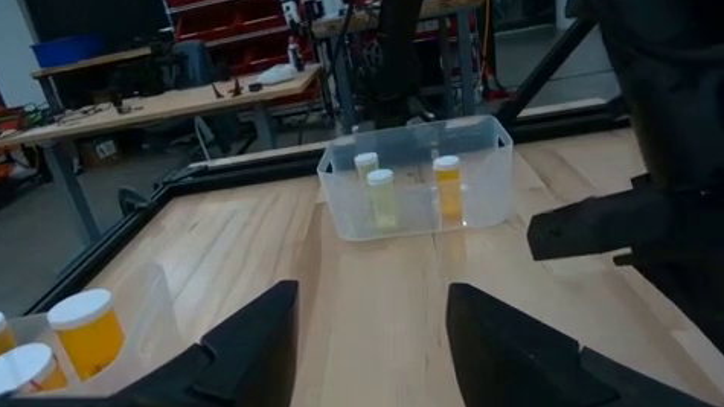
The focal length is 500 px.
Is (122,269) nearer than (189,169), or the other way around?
(122,269)

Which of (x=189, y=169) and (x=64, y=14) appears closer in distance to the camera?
(x=189, y=169)

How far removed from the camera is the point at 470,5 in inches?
79.73

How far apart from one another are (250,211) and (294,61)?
1918 mm

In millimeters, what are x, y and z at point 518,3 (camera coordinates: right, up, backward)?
(1451, 1850, -4718)

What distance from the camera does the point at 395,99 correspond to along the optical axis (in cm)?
70.6

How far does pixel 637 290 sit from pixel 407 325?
17.6 centimetres

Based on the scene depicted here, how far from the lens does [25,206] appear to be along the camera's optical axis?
12.841 feet

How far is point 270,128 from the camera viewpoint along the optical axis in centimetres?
253.4

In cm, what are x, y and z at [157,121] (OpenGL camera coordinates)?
(-93.3, 37.4, -221.8)

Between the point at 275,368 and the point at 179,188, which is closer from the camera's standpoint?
the point at 275,368

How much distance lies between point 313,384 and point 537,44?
473.0cm

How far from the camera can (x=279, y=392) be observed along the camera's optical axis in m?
0.084

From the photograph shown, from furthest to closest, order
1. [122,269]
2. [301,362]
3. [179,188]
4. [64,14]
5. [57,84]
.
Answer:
[64,14] > [57,84] > [179,188] > [122,269] > [301,362]

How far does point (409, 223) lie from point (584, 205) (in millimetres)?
323

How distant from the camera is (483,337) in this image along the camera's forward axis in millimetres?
87

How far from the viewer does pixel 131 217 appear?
2.227 feet

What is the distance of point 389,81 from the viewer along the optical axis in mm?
672

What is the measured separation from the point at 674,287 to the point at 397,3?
16.94 inches

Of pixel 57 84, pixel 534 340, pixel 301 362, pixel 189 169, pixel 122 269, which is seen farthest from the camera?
pixel 57 84

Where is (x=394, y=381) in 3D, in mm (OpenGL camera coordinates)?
(21, -121, -330)

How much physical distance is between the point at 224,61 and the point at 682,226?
3658mm

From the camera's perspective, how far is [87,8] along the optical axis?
4.269 m
